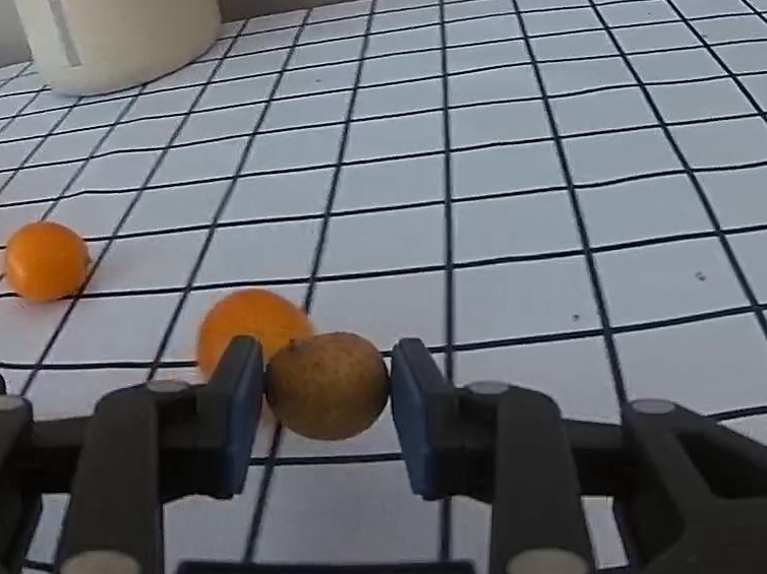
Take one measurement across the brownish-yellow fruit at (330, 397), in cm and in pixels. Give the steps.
Actual size ≈ 1.9 cm
Endpoints: (313, 338), (343, 439)
Size in pixels = sqrt((343 - 313)^2 + (439 - 338)^2) = 105 px
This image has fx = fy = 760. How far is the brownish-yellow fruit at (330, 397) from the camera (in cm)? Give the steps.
Depth = focal length * actual size / size in pixels = 760 * 1.9 / 105 = 13.8 cm
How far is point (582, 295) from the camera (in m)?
0.224
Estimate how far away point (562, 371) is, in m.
0.199
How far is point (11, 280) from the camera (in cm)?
27.4
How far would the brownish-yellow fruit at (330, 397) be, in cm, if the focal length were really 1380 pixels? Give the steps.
Depth = focal length * actual size / size in pixels = 1380 * 1.9 / 105 = 25.0 cm
